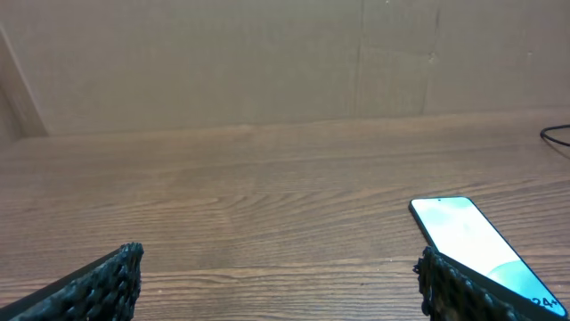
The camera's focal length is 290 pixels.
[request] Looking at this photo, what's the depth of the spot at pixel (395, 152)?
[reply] 48.2 cm
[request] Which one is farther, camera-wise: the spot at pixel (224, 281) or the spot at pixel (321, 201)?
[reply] the spot at pixel (321, 201)
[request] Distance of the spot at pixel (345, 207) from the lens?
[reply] 37.2 cm
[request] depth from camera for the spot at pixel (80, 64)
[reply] 55.1 cm
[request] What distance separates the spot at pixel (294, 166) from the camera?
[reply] 46.5 cm
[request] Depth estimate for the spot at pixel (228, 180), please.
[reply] 43.9 cm
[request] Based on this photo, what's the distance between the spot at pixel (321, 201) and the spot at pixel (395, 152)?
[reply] 18.2 cm
